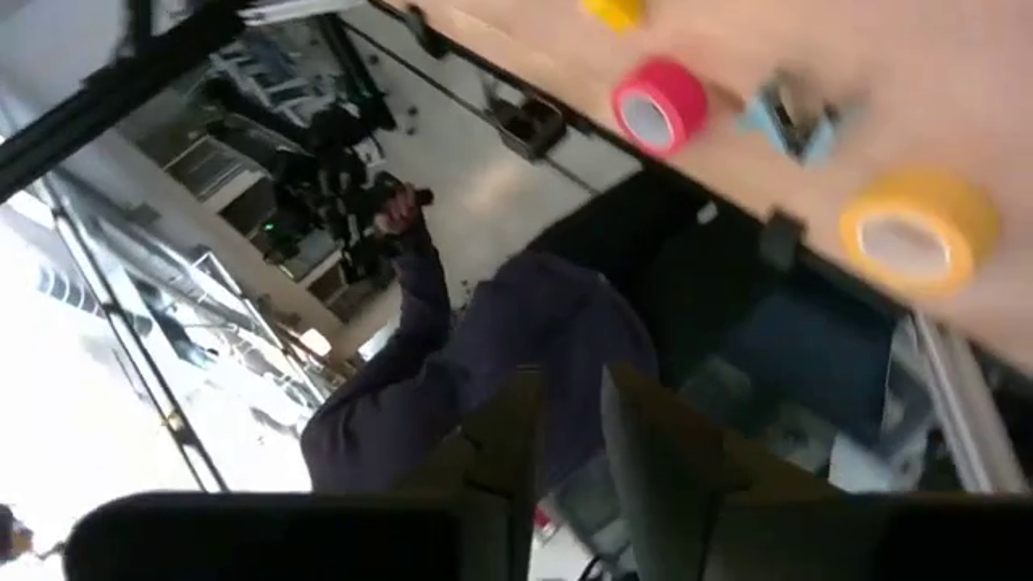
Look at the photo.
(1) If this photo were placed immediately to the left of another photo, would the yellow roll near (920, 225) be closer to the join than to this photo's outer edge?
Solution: yes
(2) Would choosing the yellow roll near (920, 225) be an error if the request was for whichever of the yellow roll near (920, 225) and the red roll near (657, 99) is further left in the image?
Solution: yes
